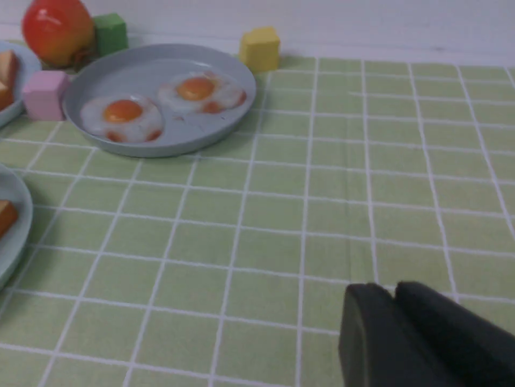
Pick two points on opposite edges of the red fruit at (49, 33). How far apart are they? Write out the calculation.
Real size ≈ 7.3 cm
Endpoints: (22, 33), (94, 33)
Apparent size = 94 - 22 = 72 px
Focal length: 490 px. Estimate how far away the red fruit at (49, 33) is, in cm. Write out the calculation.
Depth = focal length × real size / apparent size = 490 × 7.3 / 72 = 49.7 cm
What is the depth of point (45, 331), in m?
0.309
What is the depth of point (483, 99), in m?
0.473
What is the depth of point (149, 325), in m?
0.307
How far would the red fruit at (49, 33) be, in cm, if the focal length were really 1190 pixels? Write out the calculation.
Depth = focal length × real size / apparent size = 1190 × 7.3 / 72 = 120.7 cm
